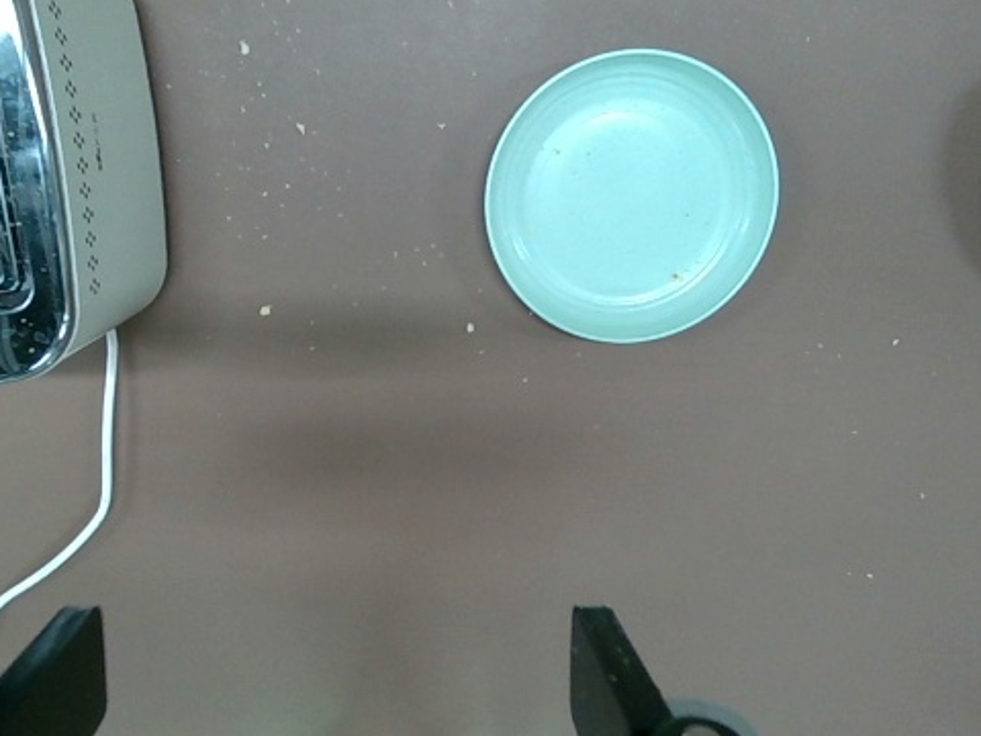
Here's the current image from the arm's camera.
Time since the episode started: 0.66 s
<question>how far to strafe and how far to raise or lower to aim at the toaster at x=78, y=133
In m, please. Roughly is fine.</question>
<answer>left: 0.16, up: 0.14</answer>
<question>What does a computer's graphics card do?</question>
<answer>It processes and produces the images shown on the screen.</answer>
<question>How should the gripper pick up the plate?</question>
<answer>Grip it gently by the rim and keep it level so any bits on it don't fall off.</answer>
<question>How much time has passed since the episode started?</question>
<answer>0.66 seconds have passed since the episode started.</answer>
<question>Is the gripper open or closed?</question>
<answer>Open</answer>
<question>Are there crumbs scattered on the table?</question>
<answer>Yes, small pale crumbs are scattered across the table.</answer>
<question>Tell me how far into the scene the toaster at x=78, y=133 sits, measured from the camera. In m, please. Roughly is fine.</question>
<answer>0.42</answer>
